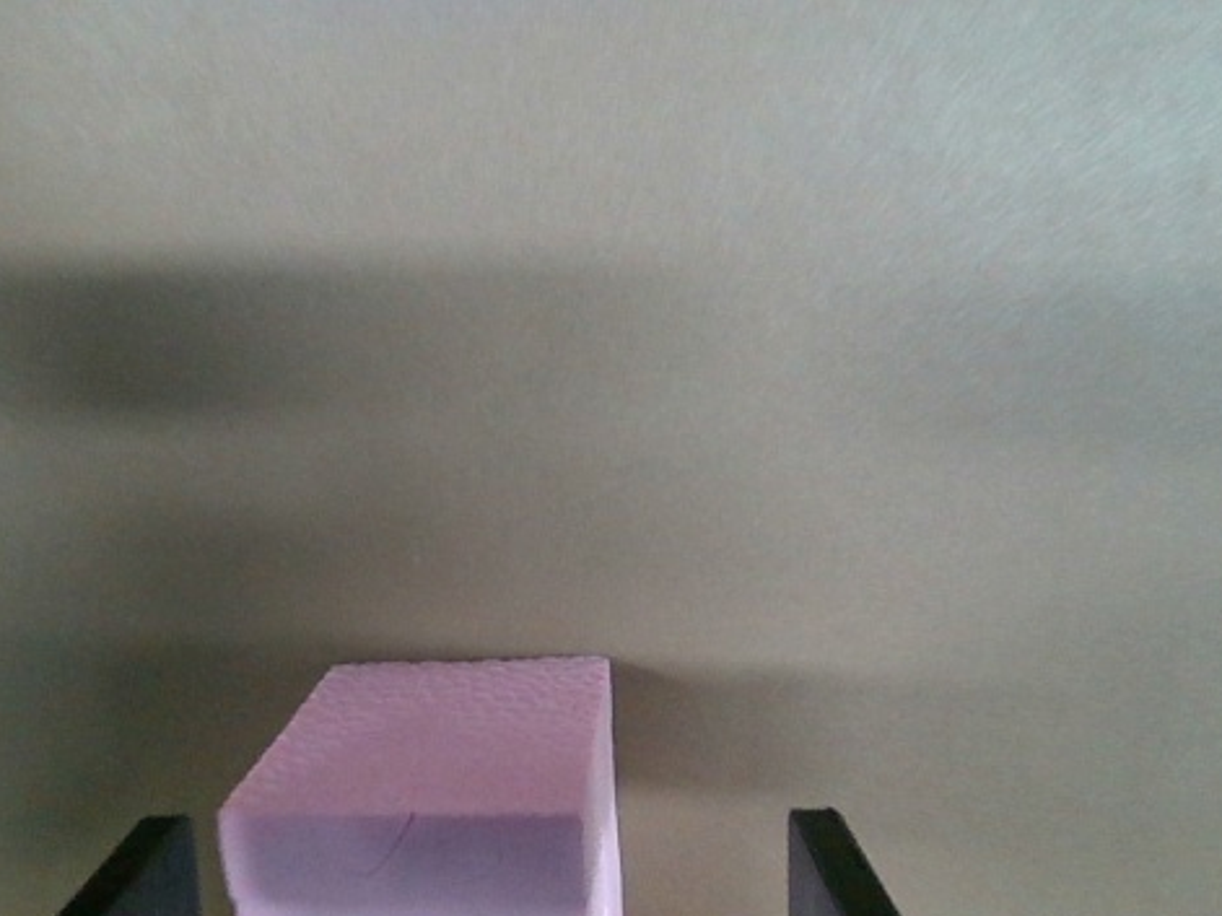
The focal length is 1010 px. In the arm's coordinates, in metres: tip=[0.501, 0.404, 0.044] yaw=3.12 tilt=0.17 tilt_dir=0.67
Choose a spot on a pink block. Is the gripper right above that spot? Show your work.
Pink block: pixel (419, 842)
Going straight down, the gripper lands at: (494, 823)
Error right in the picture: about -0.010 m
Error up in the picture: about 0.003 m
Picture right, in the arm's axes = (cos(yaw), sin(yaw)) = (cos(3.12), sin(3.12)) = (-1.000, 0.022)
Picture up, in the arm's axes = (-sin(yaw), cos(yaw)) = (-0.022, -1.000)
Move = error right * picture right + error up * picture up = -0.010 * (-1.000, 0.022) + 0.003 * (-0.022, -1.000) = (0.010, -0.003) m
Target = tip + move = (0.501, 0.404) + (0.010, -0.003) = (0.511, 0.401) m
Distance to move = sqrt(0.010^2 + (-0.003)^2) = 0.010 m
Lined up (within 0.02 m)? 0.010 < 0.02, so yes
